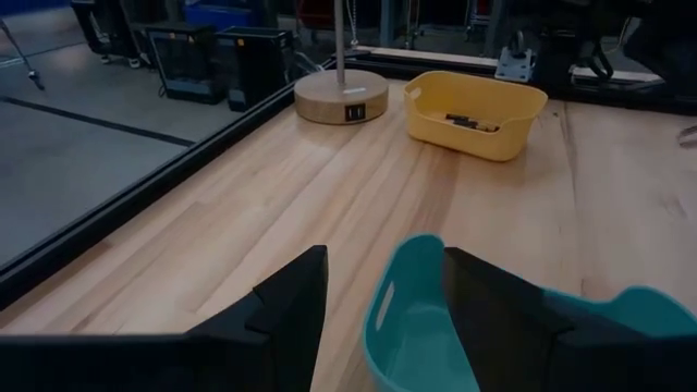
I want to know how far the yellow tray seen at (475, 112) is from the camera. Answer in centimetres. 47.1
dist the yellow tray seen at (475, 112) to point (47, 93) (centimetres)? 368.0
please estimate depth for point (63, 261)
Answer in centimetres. 28.6
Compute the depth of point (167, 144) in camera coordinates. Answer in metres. 2.144
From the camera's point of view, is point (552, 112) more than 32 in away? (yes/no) no
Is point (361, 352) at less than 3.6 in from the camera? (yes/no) no
